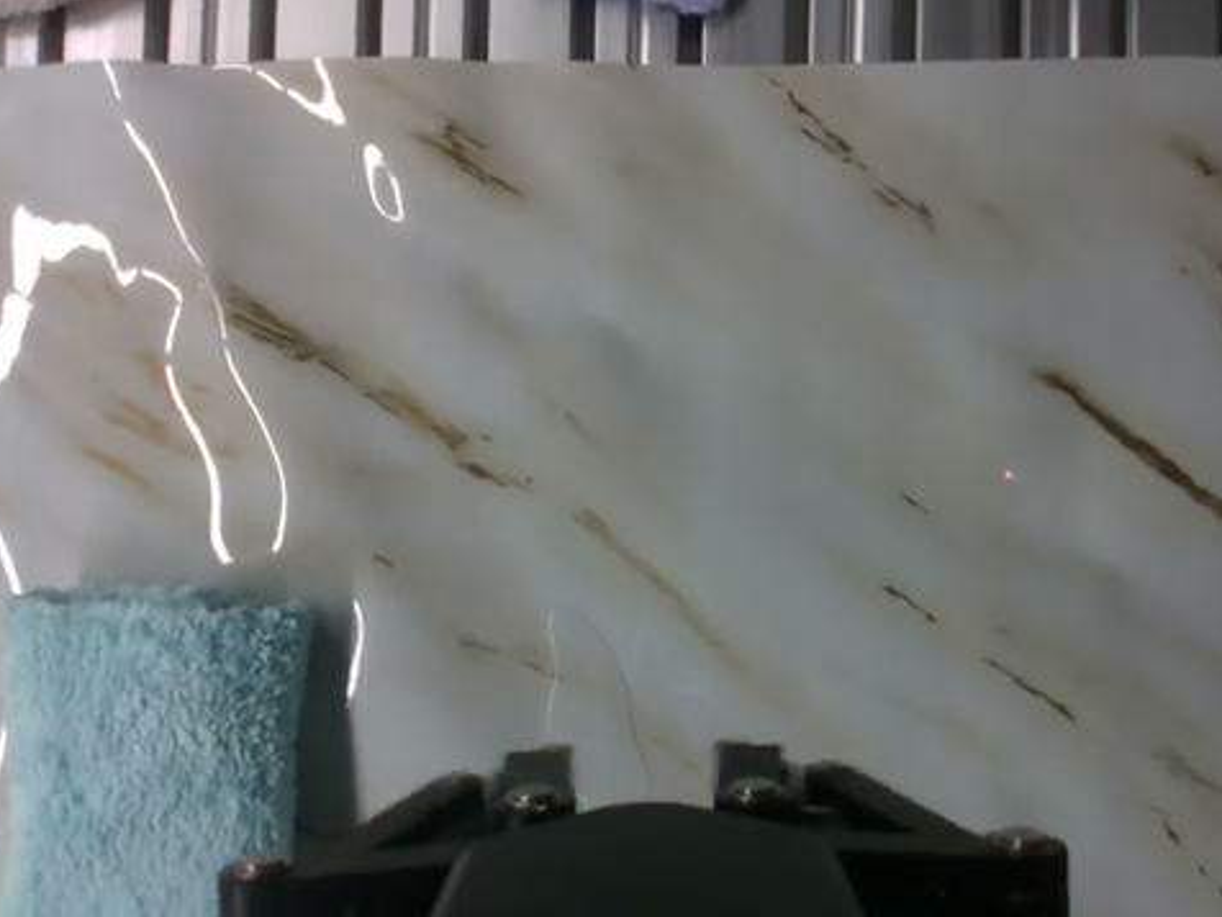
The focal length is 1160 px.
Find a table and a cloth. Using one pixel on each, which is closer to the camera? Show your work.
Table: pixel (866, 378), depth ≈ 42.0 cm
Cloth: pixel (142, 748), depth ≈ 38.0 cm
Compare the depths: 38.0 < 42.0
Closer: cloth
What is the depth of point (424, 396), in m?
0.421
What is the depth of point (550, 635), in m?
0.419
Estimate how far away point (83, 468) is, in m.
0.421
